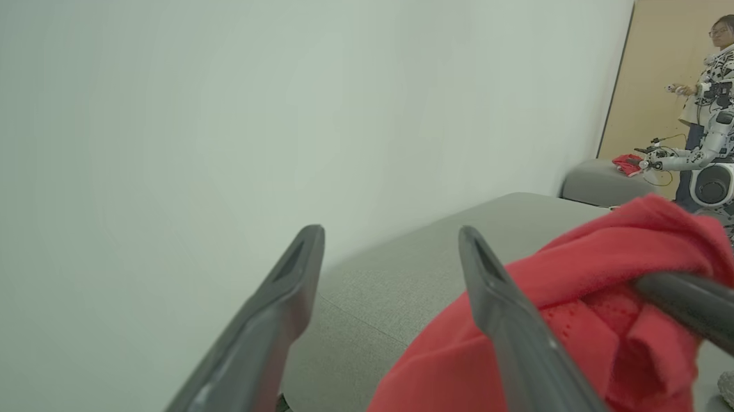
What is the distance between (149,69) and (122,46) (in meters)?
0.031

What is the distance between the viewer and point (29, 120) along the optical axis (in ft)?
1.039

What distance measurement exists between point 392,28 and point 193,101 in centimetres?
38.1

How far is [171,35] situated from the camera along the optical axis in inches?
15.18

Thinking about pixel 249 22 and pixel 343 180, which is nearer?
pixel 249 22

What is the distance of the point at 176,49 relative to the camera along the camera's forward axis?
39.3 cm

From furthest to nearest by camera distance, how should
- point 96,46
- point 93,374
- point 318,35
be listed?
point 318,35 > point 93,374 > point 96,46

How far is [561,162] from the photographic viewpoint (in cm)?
165.0

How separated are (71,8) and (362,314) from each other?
464 mm

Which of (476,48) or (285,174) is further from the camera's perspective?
(476,48)

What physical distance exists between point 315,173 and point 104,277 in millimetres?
322

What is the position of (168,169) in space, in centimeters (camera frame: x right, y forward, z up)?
(-23.9, 41.8, 4.4)

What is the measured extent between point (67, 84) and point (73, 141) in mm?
55

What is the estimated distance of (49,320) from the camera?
1.178 feet

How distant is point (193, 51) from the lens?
40.6 centimetres

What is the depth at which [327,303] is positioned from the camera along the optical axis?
51.2 centimetres

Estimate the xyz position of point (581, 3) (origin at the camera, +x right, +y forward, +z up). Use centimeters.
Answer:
(86.3, 129.4, 81.9)

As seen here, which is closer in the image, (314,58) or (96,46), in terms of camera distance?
(96,46)

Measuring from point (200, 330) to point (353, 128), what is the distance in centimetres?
41.3

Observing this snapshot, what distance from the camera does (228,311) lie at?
52.3 centimetres

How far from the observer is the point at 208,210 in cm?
46.5

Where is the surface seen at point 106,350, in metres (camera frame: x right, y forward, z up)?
(-0.319, 0.408, -0.178)

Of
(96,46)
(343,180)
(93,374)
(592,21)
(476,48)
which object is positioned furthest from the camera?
(592,21)
